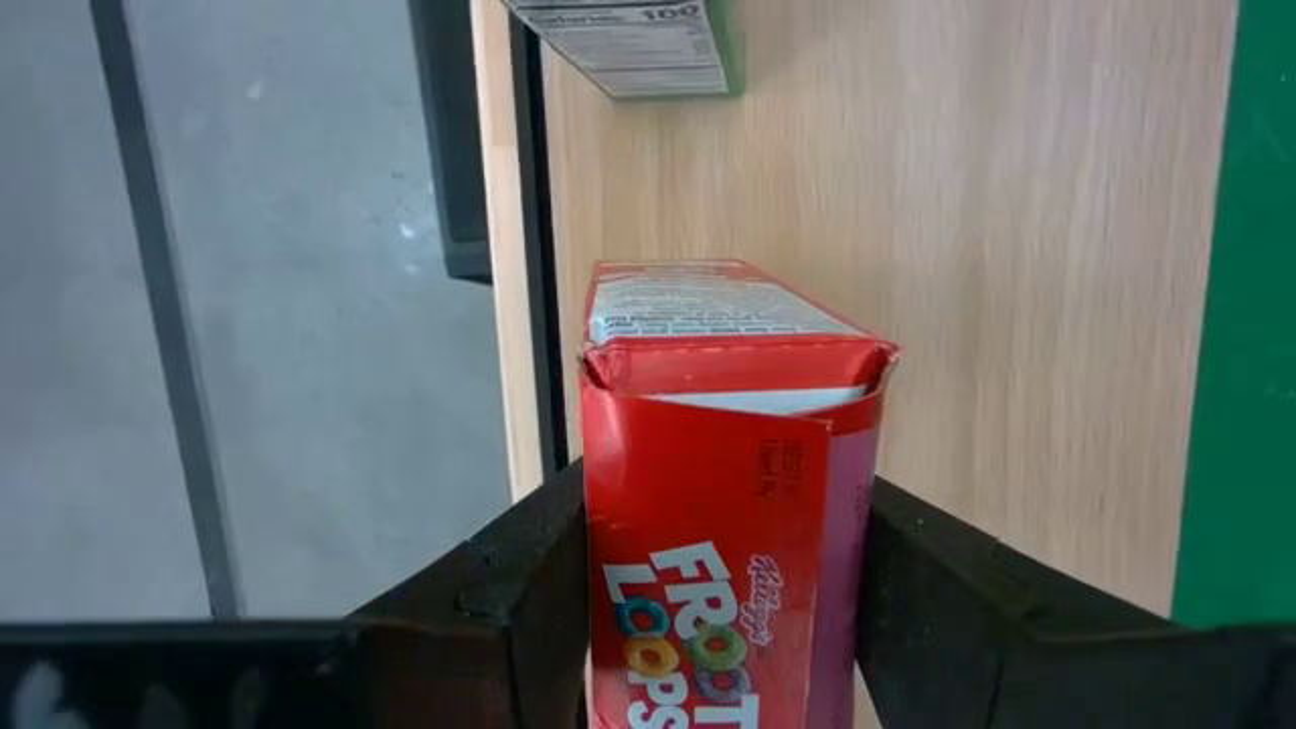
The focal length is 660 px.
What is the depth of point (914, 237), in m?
0.197
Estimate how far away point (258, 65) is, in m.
1.117
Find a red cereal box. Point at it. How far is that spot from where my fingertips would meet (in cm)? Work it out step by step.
Where the fingertips would meet: at (714, 485), depth: about 11.0 cm
Red cereal box: at (732, 375), depth: about 7.4 cm
Ahead = object depth - fingertip depth = 7.4 - 11.0 = -3.6 cm
Right of the fingertips: about -0.1 cm
Down from the fingertips: about -1.9 cm
Distance = sqrt(ahead^2 + right^2 + down^2) = sqrt((-3.6)^2 + (-0.1)^2 + (-1.9)^2) = 4.1 cm
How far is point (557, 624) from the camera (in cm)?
7.6
